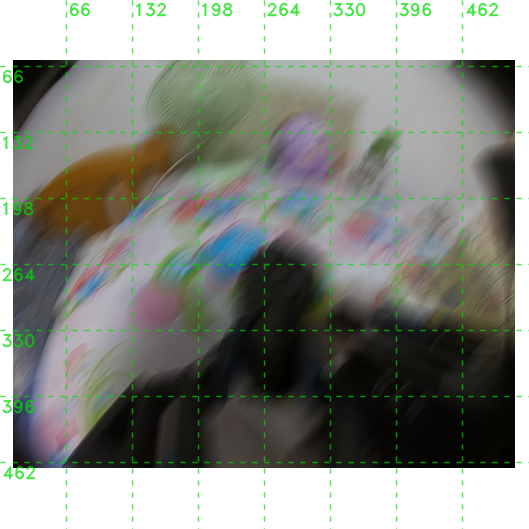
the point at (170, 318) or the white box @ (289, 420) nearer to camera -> white box @ (289, 420)
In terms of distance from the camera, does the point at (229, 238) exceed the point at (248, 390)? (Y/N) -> Y
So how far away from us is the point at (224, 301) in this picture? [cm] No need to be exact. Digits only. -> 15
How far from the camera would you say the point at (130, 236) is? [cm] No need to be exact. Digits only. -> 23
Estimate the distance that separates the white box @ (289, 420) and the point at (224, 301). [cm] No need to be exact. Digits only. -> 10
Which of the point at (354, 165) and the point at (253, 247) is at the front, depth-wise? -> point at (253, 247)
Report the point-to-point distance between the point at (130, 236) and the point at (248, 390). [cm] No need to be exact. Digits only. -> 27
